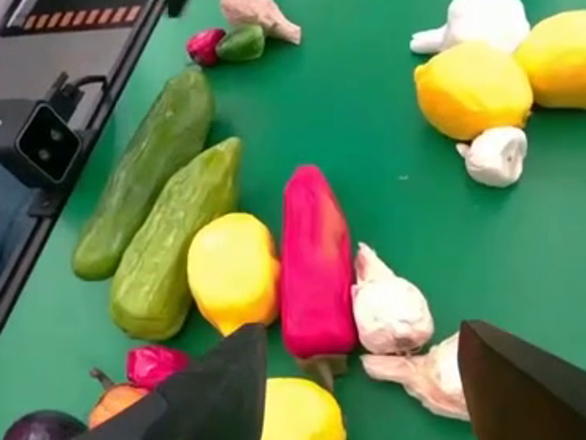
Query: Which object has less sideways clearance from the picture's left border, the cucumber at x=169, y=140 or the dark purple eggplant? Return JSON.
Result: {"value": "the dark purple eggplant"}
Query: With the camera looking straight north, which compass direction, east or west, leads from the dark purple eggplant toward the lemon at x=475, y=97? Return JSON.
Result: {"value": "east"}
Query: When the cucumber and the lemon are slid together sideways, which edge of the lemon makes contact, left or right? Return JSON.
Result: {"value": "left"}
